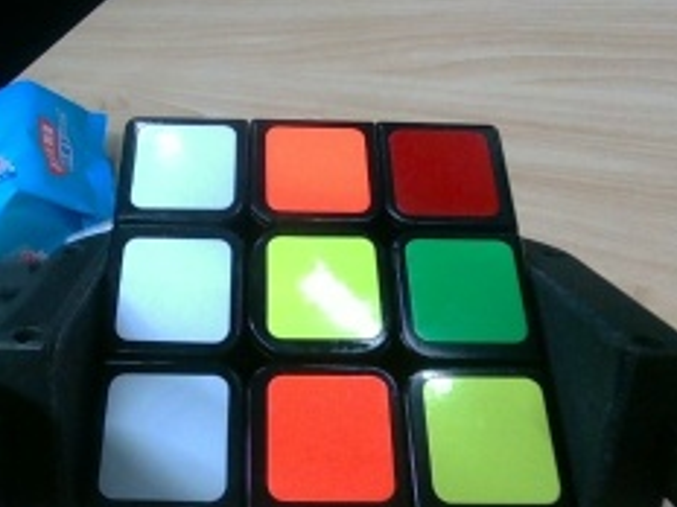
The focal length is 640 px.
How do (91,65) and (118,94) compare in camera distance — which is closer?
(118,94)

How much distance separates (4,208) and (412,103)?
204mm

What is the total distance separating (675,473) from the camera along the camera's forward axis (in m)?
0.07

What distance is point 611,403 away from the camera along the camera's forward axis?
0.07 m

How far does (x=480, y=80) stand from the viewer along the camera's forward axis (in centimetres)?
32.8

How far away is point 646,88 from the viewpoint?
11.57 inches

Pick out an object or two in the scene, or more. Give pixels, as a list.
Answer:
- cube [325, 281]

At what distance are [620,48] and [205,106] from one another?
0.22 m

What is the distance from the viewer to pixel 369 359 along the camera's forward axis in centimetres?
8.3

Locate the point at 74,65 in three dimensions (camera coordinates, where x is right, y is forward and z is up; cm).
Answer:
(-21.2, 48.4, 15.2)

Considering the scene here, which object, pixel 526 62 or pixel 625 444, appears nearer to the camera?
pixel 625 444

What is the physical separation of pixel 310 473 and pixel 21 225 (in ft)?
0.80

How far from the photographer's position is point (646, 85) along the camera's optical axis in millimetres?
295

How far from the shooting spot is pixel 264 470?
7.4 centimetres

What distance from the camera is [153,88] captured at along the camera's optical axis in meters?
0.42

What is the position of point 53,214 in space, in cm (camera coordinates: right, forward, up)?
(-13.2, 27.8, 1.8)

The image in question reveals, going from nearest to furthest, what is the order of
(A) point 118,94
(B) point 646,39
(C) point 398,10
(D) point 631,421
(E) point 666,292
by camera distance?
(D) point 631,421 → (E) point 666,292 → (B) point 646,39 → (C) point 398,10 → (A) point 118,94

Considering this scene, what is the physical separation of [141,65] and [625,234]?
34.5 cm
